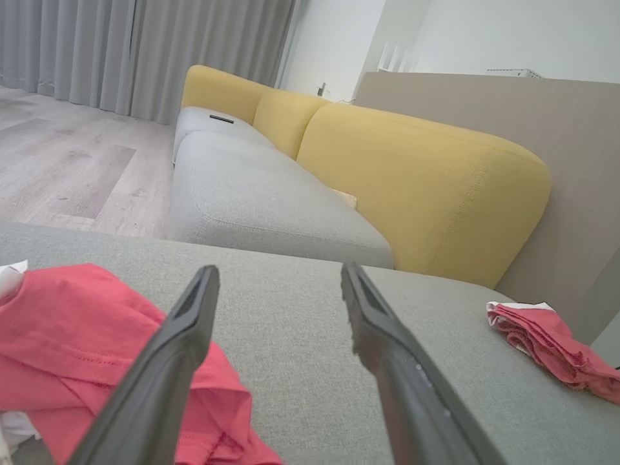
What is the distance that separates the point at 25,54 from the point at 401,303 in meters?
3.972

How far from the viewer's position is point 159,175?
1.772 m

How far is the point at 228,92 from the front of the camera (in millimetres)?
2684

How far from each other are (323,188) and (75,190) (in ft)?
3.500

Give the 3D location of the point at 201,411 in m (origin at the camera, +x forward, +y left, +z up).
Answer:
(0.190, 0.069, -0.115)

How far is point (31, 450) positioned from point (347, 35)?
8.230 ft

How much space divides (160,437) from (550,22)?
1767 mm

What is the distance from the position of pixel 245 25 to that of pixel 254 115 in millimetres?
1253

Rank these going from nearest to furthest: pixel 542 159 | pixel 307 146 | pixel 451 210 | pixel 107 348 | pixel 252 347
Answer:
1. pixel 107 348
2. pixel 252 347
3. pixel 451 210
4. pixel 542 159
5. pixel 307 146

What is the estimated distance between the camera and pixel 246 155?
1205 millimetres

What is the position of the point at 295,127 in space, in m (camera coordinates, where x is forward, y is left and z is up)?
(1.803, 0.084, 0.590)

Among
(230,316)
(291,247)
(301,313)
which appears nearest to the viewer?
(230,316)

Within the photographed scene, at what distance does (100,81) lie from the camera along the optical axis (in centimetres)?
299.0

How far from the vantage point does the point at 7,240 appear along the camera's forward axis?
1.051ft

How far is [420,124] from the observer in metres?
1.049

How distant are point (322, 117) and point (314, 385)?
147.9 cm

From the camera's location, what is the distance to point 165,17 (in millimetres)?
2985

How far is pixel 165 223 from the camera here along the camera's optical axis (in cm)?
126.1

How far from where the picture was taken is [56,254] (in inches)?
12.63

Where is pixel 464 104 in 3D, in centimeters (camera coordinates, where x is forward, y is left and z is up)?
(124.1, -57.0, 47.4)

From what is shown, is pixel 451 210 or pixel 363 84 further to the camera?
pixel 363 84

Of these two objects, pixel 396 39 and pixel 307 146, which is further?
pixel 396 39

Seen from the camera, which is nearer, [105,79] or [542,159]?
[542,159]
